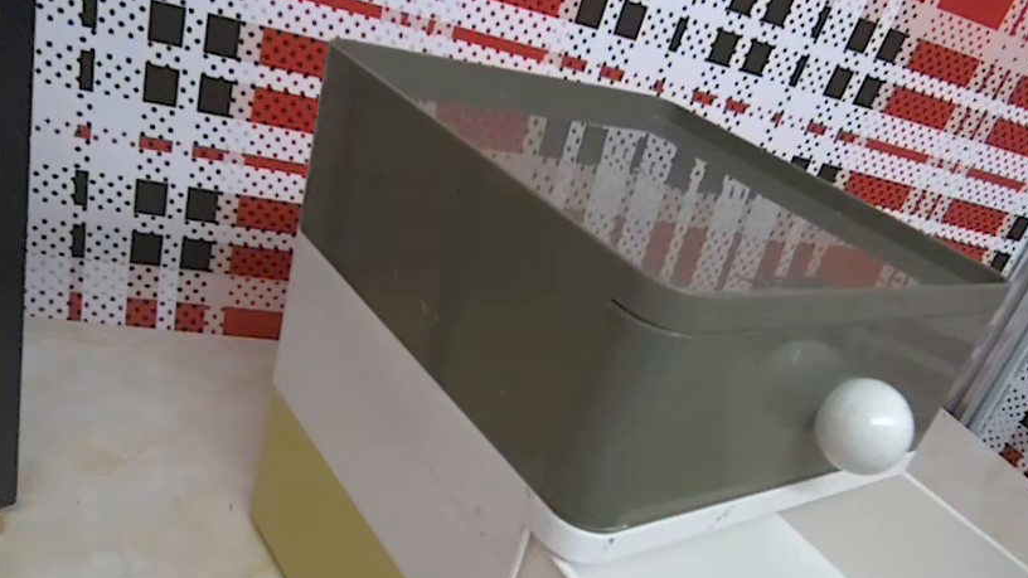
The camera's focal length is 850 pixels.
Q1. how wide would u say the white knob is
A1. 2.8cm.

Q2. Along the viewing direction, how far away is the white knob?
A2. 25.9cm.

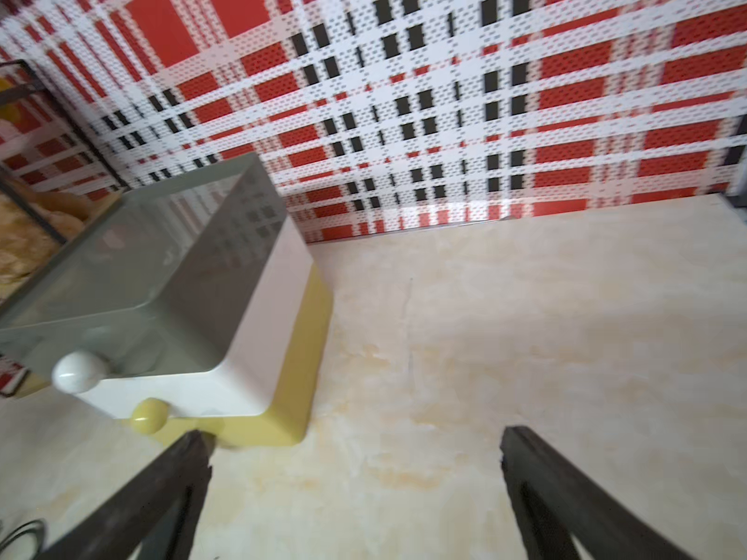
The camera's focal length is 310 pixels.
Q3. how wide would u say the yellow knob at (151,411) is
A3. 2.8cm.

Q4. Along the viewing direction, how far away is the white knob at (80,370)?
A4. 22.6cm.

